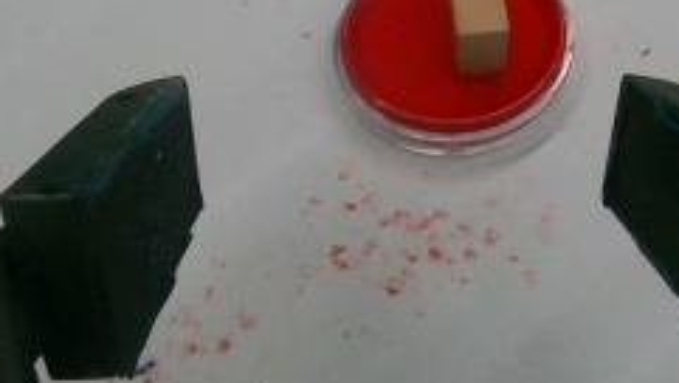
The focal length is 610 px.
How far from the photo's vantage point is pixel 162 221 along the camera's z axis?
3.77 inches

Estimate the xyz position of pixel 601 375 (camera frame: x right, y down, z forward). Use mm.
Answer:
(71, 50, 164)

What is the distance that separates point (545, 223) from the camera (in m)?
0.184

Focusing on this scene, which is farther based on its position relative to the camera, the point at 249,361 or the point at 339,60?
the point at 339,60

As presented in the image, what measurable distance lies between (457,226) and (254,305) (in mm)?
66

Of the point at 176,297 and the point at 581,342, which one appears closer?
the point at 581,342

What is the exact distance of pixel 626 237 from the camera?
0.178 m

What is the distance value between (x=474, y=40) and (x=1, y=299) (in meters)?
0.143

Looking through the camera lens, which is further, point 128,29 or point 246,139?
point 128,29

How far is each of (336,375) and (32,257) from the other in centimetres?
11.6

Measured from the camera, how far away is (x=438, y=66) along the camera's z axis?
7.77 inches

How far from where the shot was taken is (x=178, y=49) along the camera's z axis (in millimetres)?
238

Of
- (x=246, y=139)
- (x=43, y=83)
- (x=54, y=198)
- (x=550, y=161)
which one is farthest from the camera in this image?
(x=43, y=83)

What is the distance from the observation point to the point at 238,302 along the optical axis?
19.1 cm

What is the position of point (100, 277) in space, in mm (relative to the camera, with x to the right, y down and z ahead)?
(-29, 10, 78)

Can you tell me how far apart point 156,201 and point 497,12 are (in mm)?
121

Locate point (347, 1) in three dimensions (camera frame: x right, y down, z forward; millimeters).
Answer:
(3, -74, 234)

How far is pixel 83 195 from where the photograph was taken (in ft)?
0.243

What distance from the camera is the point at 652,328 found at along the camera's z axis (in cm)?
16.7

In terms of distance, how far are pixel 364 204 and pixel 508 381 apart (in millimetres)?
68

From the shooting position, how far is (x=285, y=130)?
214 mm

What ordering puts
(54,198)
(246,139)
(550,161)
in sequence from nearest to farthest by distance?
(54,198), (550,161), (246,139)

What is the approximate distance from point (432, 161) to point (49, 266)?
140 mm
